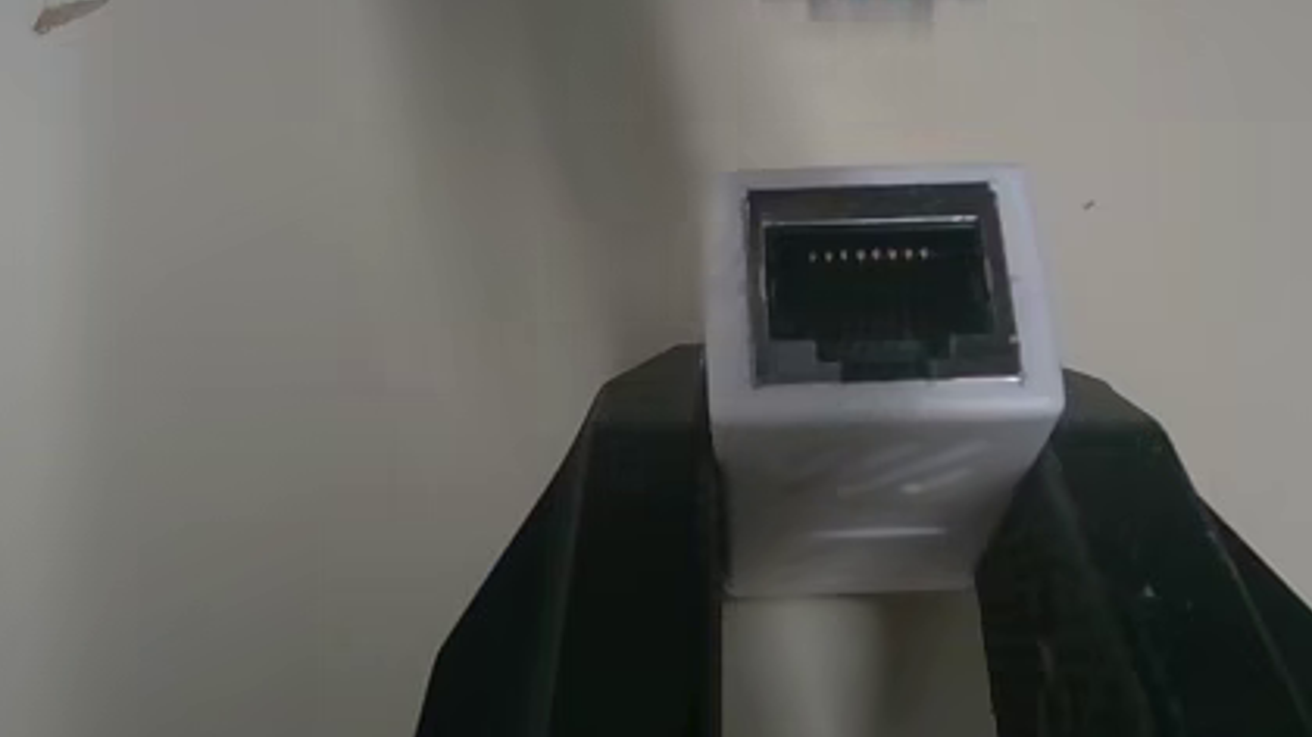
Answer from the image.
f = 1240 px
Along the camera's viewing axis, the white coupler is 7.5 centimetres out.
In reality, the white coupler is 2.1 centimetres wide.
